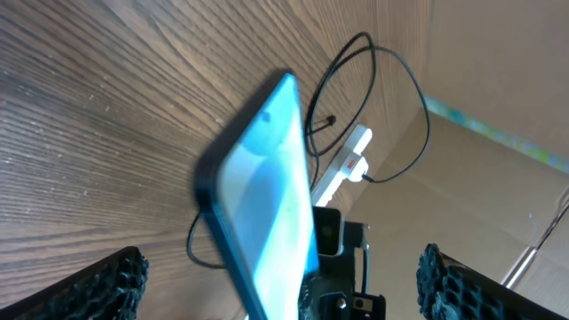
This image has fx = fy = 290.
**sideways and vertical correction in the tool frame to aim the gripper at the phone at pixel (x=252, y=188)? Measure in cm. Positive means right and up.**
-0.9, 2.5

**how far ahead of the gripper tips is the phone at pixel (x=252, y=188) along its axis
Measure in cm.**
0.6

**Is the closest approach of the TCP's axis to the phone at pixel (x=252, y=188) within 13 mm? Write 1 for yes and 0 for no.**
0

